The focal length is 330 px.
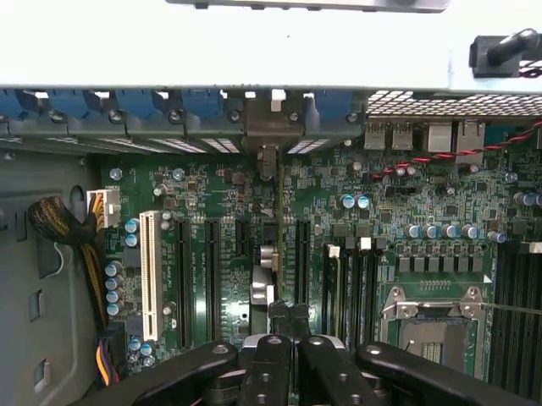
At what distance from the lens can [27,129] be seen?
11.4 cm

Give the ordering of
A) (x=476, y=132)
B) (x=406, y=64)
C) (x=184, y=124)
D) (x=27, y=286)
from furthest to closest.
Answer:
(x=476, y=132) > (x=27, y=286) > (x=184, y=124) > (x=406, y=64)

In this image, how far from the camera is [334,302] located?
0.753 feet

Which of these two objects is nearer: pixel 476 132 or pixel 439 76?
pixel 439 76

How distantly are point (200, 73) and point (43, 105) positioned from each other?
7.2 cm

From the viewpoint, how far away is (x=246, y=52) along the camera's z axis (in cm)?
7.3

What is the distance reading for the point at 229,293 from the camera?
9.15 inches

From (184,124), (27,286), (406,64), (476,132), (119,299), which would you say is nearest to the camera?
(406,64)

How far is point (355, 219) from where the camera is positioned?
23.0 centimetres

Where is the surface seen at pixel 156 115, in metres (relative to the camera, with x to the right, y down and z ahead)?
(-0.039, -0.031, 0.112)

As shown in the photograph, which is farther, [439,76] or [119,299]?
[119,299]

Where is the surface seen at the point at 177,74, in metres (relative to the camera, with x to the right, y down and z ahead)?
(-0.021, -0.030, 0.074)

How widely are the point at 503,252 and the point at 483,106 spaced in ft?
0.393

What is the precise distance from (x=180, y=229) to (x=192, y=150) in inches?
2.38

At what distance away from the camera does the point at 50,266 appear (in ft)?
0.588

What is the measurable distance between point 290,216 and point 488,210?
14.0 centimetres

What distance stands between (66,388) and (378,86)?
0.232 m

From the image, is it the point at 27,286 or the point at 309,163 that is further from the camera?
the point at 309,163

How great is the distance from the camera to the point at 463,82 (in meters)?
0.076

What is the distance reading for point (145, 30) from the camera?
0.072 metres

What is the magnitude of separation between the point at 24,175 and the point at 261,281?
0.127 meters

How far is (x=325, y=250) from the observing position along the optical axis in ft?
0.752

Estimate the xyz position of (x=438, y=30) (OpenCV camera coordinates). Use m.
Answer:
(0.038, -0.040, 0.074)
